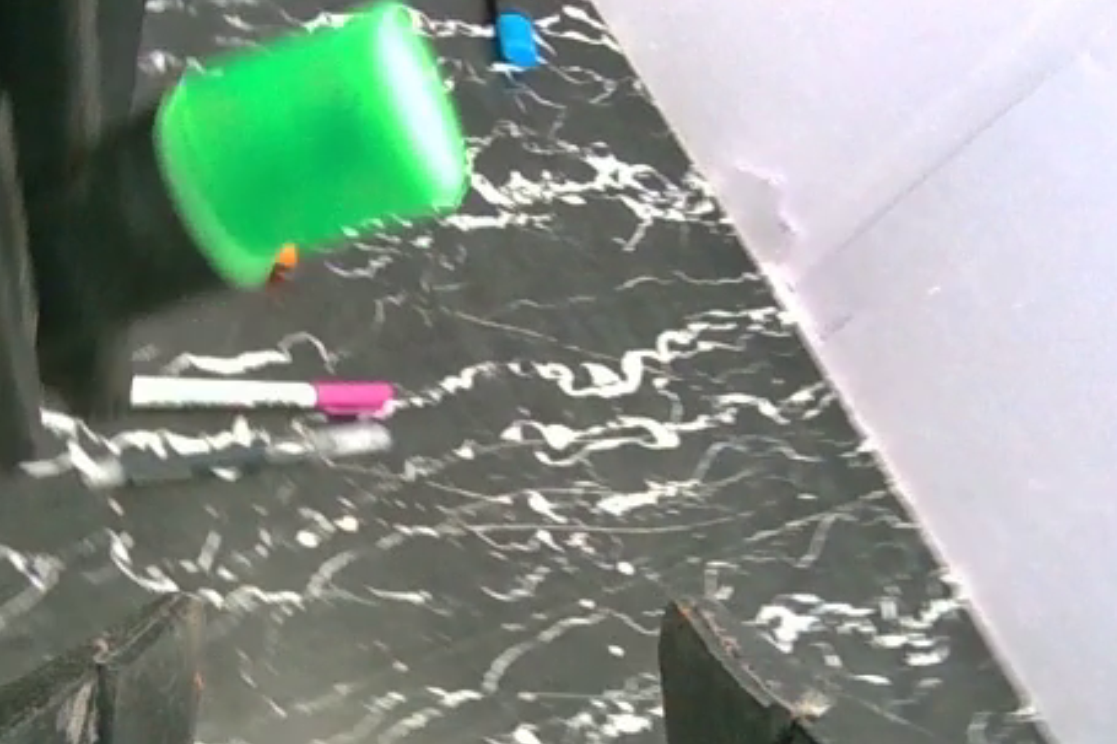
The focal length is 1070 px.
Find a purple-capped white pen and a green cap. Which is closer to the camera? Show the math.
Purple-capped white pen: at (347, 399), depth ≈ 50.7 cm
Green cap: at (310, 146), depth ≈ 13.0 cm
Depths: 13.0 < 50.7
Closer: green cap
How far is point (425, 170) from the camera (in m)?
0.13
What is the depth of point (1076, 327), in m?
0.61
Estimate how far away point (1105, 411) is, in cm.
60.8
